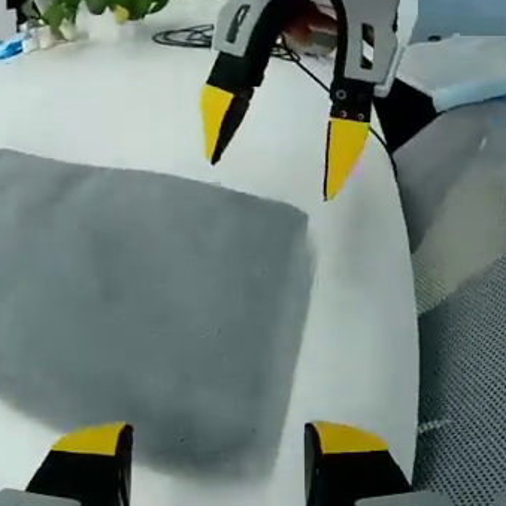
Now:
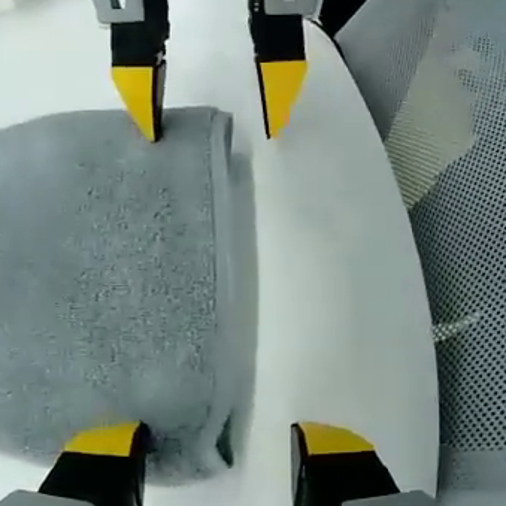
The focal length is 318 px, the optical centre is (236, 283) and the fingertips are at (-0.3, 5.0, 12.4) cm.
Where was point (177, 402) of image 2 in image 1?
[223, 415]
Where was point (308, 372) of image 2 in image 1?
[327, 414]
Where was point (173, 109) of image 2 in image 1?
[263, 198]
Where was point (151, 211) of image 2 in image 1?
[231, 264]
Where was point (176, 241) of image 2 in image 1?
[247, 290]
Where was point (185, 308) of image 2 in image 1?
[243, 343]
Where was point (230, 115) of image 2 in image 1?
[306, 216]
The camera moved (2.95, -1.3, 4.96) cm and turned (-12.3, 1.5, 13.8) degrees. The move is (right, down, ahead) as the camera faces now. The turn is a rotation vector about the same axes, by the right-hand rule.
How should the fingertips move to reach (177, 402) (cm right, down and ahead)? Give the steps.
In image 1: (223, 415)
Lens distortion: too large to triangulate
Depth by eye ≈ 11.7 cm
Right of the camera ≈ -2.3 cm
Down from the camera ≈ 4.7 cm
Offset = (right, down, depth) − fingertips = (-2.3, 4.7, 11.7) − (-0.3, 5.0, 12.4) = (-2.0, -0.3, -0.7) cm
If I closed now, would that point be between the fingertips? maybe
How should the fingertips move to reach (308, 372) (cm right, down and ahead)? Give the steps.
In image 1: (327, 414)
Lens distortion: too large to triangulate
Depth by eye ≈ 13.5 cm
Right of the camera ≈ 3.2 cm
Down from the camera ≈ 3.9 cm
Offset = (right, down, depth) − fingertips = (3.2, 3.9, 13.5) − (-0.3, 5.0, 12.4) = (3.5, -1.1, 1.1) cm
If I closed now, would that point be between the fingertips? maybe
